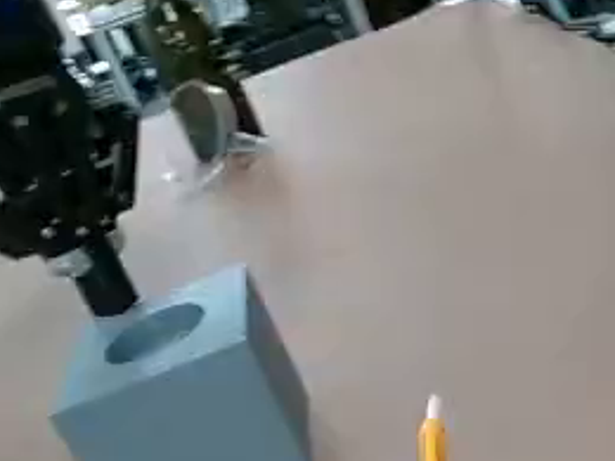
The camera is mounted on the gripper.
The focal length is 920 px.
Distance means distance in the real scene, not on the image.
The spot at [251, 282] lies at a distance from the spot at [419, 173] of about fourteen inches.
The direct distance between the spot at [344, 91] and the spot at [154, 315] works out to thirty-one inches.
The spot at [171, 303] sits eighteen inches from the camera.
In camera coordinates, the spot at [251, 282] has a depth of eighteen inches.
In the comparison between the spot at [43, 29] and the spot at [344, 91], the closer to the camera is the spot at [43, 29].
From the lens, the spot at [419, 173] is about thirty-one inches away.
